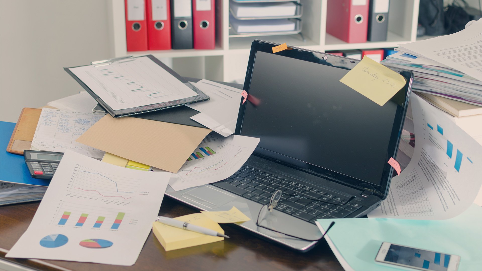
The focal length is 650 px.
Edge to edge, how wide is the laptop seen at (307, 146) (m)? Just the number. Answer: 0.39
Give an estimate of the overall length of the brown envelope seen at (145, 141). Report lengths in m. Just the number. Answer: 0.25
i need the depth for the bar chart printout seen at (94, 212)
Report lengths in m. Just the number. Answer: 1.16
What's the straight distance from the laptop keyboard seen at (291, 195) over to the clipboard seen at (146, 106) (m)? Just the number. Answer: 0.43
Distance of the bar chart printout seen at (94, 212) relative to the smartphone seen at (416, 257) (m)? Just the number. Answer: 0.56
Guess how far the laptop seen at (307, 146) is from the lens. Report lengths in m. Just the number. Answer: 1.29
Could you tell me the width of the bar chart printout seen at (94, 212) (m)? Just the number. Answer: 0.22
The smartphone seen at (416, 257) is bigger or the clipboard seen at (146, 106) is bigger? Answer: clipboard
